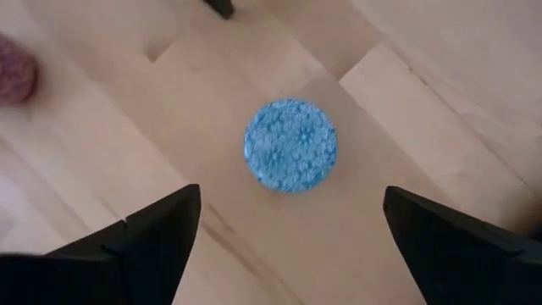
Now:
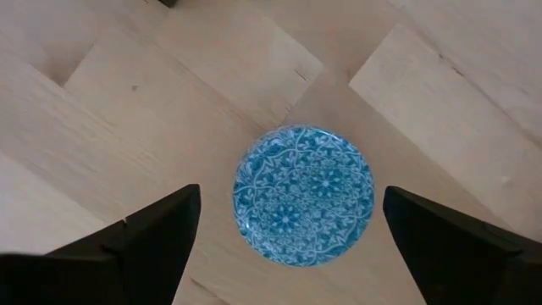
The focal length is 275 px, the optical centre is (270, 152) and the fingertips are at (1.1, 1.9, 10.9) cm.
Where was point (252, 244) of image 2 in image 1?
[251, 169]
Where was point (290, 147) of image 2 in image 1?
[283, 109]
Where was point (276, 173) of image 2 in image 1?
[273, 124]
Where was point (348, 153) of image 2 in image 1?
[321, 119]
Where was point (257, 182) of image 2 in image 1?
[260, 129]
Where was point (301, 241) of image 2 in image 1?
[283, 173]
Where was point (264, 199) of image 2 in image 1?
[263, 140]
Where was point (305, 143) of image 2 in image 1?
[293, 107]
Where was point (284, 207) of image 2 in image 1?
[274, 148]
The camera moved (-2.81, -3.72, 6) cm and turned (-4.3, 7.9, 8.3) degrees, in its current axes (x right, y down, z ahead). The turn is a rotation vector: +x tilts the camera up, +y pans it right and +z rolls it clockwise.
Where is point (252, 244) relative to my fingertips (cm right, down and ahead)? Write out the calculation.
In image 1: (251, 169)
Lens distortion: small
Corrected for the turn = (251, 169) rotated by (4.3, -7.9, -8.3) degrees = (214, 154)
Disparity in y = 154 − 244 = -90 px
Pixels from centre = 154 − 152 = 2 px
Depth = (focal length × move down − pixels from centre × move ahead) ÷ disparity = (275 × (-3.72) − 2 × 6) ÷ (-90) = (-1023 − 12) ÷ (-90) = -1035 ÷ (-90) = 11.5 cm
Right of the camera = (x − centre x) × depth ÷ focal length = (252 − 270) × 11.5 ÷ 275 = -0.8 cm
Down from the camera = (y − centre y) × depth ÷ focal length = (244 − 152) × 11.5 ÷ 275 = 3.8 cm
Offset = (right, down, depth) − fingertips = (-0.8, 3.8, 11.5) − (1.1, 1.9, 10.9) = (-1.9, 1.9, 0.6) cm
If I closed now, would that point be between the fingertips? no
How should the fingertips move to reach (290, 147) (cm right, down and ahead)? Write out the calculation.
In image 1: (283, 109)
Lens distortion: small
Corrected for the turn = (283, 109) rotated by (4.3, -7.9, -8.3) degrees = (237, 89)
Disparity in y = 89 − 147 = -58 px
Pixels from centre = 89 − 152 = -63 px
Depth = (focal length × move down − pixels from centre × move ahead) ÷ disparity = (275 × (-3.72) − (-63) × 6) ÷ (-58) = (-1023 − (-378)) ÷ (-58) = -645 ÷ (-58) = 11.1 cm
Right of the camera = (x − centre x) × depth ÷ focal length = (290 − 270) × 11.1 ÷ 275 = 0.8 cm
Down from the camera = (y − centre y) × depth ÷ focal length = (147 − 152) × 11.1 ÷ 275 = -0.2 cm
Offset = (right, down, depth) − fingertips = (0.8, -0.2, 11.1) − (1.1, 1.9, 10.9) = (-0.3, -2.1, 0.2) cm
If I closed now, would that point be between the fingertips? no
